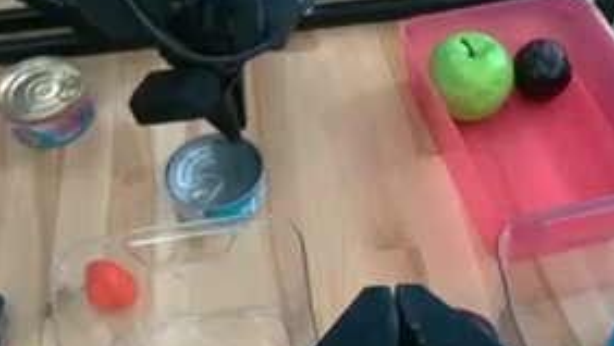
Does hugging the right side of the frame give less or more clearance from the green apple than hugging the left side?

less

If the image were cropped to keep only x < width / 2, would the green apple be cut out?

yes

